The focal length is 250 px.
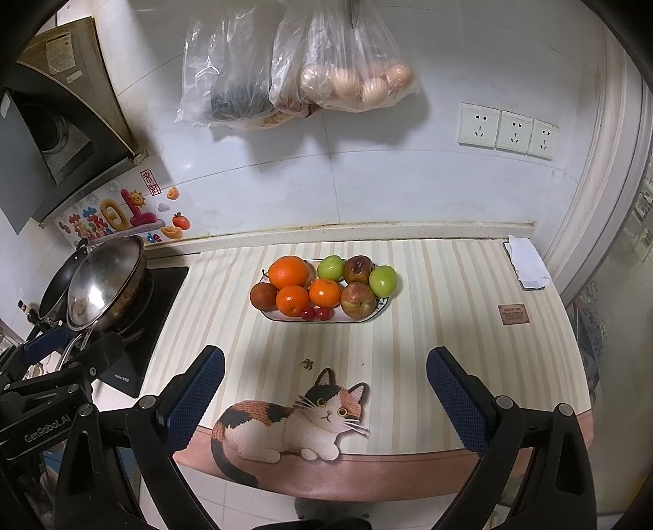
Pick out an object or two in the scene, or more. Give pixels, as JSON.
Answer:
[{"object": "glass dish", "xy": [285, 317]}]

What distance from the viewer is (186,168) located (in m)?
0.49

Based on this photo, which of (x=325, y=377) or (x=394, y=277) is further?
(x=394, y=277)

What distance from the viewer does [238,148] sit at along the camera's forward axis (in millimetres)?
457

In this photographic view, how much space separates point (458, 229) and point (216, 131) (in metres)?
0.60

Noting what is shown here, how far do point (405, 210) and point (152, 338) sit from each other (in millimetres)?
695

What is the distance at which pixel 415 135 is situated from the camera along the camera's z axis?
407mm

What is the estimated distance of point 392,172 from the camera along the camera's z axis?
481 millimetres

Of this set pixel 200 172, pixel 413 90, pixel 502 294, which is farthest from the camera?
pixel 200 172

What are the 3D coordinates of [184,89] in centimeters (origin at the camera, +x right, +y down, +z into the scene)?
(-20.0, -26.7, 24.2)

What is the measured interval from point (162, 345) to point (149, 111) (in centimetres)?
54.7

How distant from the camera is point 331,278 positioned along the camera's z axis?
0.51 m

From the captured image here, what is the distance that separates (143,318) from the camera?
1.768 feet

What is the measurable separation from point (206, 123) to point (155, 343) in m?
0.51

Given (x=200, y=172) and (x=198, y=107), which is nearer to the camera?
(x=198, y=107)

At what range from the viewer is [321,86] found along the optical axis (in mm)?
282

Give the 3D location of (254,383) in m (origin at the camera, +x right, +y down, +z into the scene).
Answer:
(-0.130, 0.195, 0.424)

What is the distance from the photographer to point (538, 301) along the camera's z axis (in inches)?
16.54
